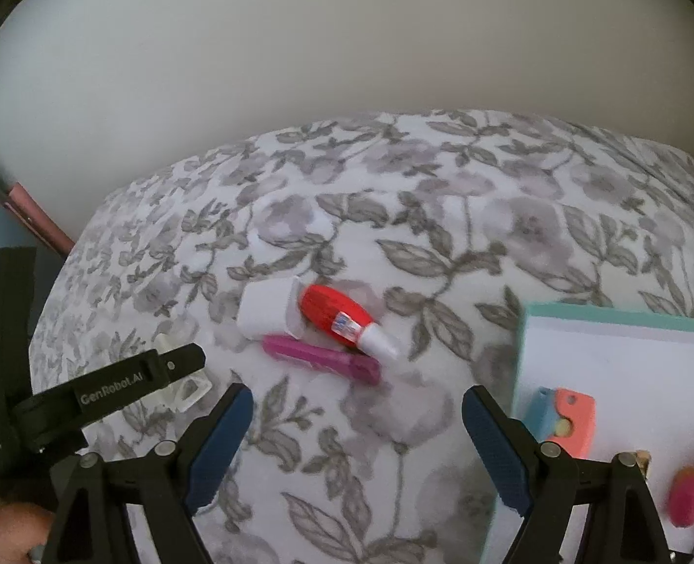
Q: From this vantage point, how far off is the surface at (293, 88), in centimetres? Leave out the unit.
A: 37.4
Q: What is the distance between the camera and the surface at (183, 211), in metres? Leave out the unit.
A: 0.370
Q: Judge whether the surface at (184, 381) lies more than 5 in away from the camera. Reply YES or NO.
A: YES
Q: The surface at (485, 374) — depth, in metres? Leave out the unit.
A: 0.160
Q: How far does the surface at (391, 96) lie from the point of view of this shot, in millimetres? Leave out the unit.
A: 355
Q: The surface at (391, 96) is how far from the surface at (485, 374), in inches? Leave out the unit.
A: 14.4
